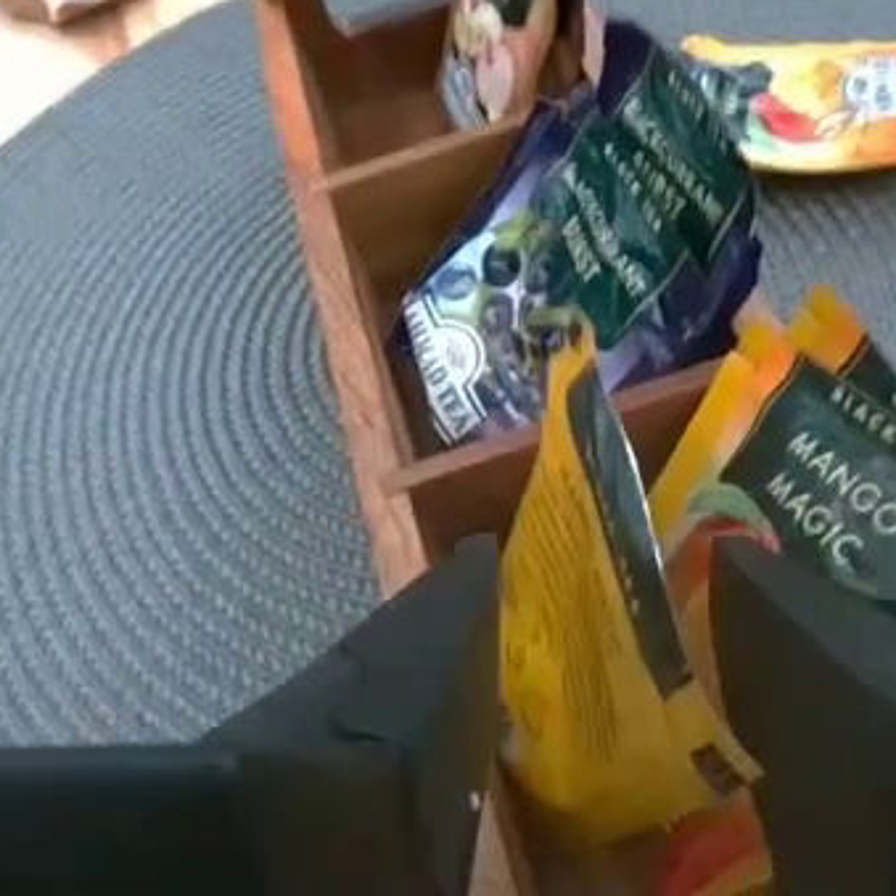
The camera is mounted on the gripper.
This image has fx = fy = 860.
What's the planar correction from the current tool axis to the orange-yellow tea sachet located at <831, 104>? You'd move 0.071 m right and 0.056 m up.
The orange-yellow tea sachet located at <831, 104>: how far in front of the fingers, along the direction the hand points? 0.154 m or so.
